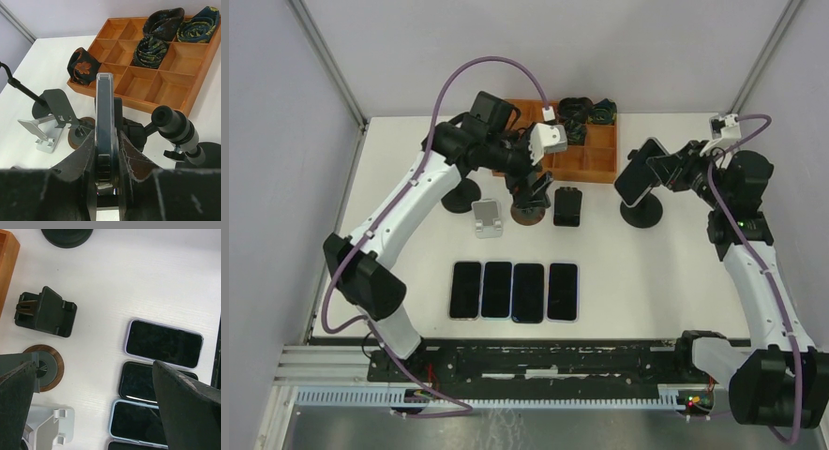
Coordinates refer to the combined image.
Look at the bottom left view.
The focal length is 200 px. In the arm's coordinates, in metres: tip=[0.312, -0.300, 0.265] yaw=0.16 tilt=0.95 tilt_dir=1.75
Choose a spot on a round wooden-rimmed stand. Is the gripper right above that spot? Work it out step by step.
Round wooden-rimmed stand: at (44, 367)
Going straight down, the gripper lands at: (98, 358)
Offset right in the image ~ -0.105 m
Offset up in the image ~ -0.016 m
Image right, in the arm's axes = (cos(yaw), sin(yaw)) = (cos(0.16), sin(0.16)) = (0.987, 0.159)
Image up, in the arm's axes = (-sin(yaw), cos(yaw)) = (-0.159, 0.987)
Move = offset right * image right + offset up * image up = -0.105 * (0.987, 0.159) + (-0.016) * (-0.159, 0.987) = (-0.101, -0.032) m
New position = tip + move = (0.312, -0.300) + (-0.101, -0.032) = (0.211, -0.332) m
Length of the move = sqrt((-0.101)**2 + (-0.032)**2) = 0.106 m
Lined up (within 0.02 m)? 0.106 >= 0.02, so no
